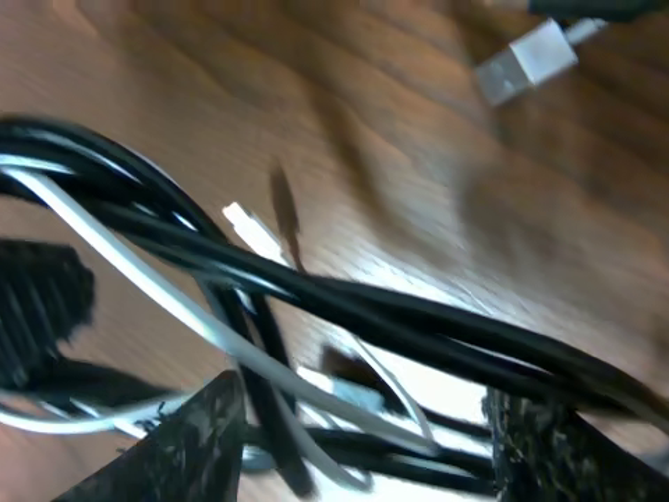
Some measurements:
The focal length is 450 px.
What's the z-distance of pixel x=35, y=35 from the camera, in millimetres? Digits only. 229
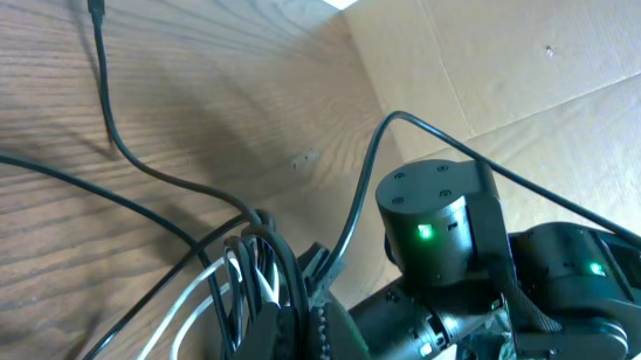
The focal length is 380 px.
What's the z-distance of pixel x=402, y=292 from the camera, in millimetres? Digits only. 254
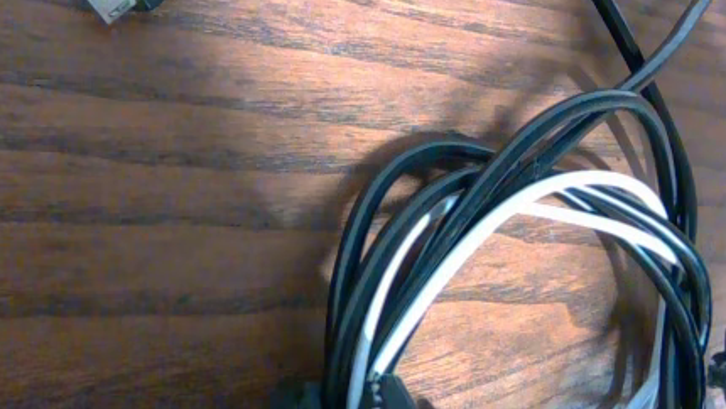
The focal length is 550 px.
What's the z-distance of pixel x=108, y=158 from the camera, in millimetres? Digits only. 83
